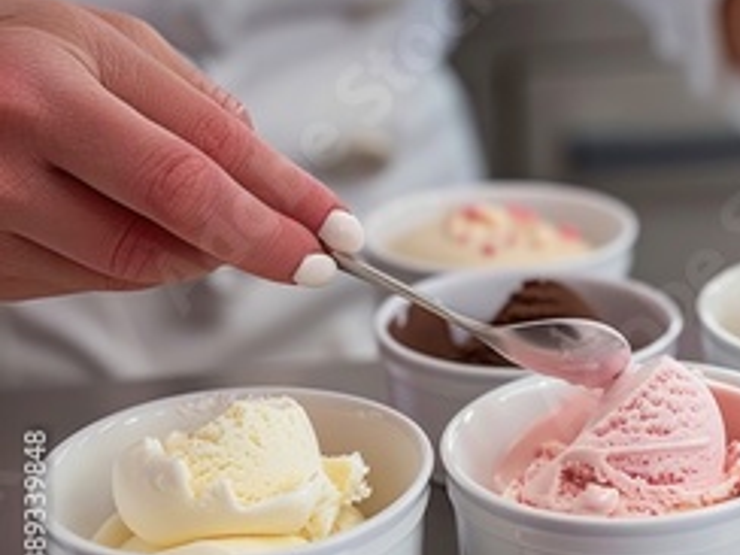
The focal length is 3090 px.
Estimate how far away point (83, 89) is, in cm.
75.3
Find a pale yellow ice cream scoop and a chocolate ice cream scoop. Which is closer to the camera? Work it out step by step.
Pale yellow ice cream scoop: pixel (235, 483), depth ≈ 76.5 cm
Chocolate ice cream scoop: pixel (507, 313), depth ≈ 89.6 cm
Compare the depths: 76.5 < 89.6
Closer: pale yellow ice cream scoop
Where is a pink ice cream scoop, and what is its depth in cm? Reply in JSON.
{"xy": [641, 450], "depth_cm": 78.7}
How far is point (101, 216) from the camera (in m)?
0.768
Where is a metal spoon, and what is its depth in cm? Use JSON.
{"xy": [523, 338], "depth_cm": 82.8}
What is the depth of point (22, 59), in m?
0.755
